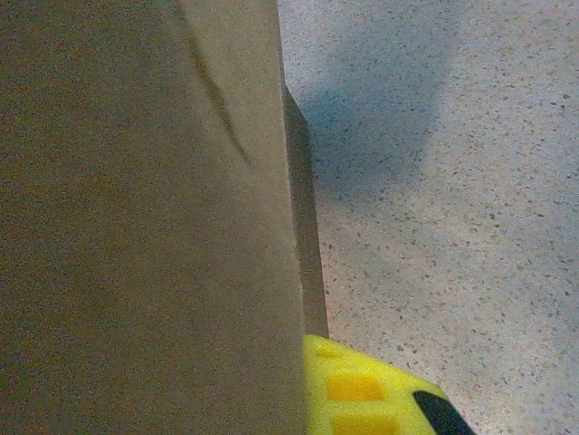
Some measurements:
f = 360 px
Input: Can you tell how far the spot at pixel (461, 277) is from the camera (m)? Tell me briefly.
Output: 0.244 m.
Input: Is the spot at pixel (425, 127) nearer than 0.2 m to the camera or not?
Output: nope
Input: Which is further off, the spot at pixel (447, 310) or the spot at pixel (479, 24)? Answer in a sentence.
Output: I think the spot at pixel (479, 24).
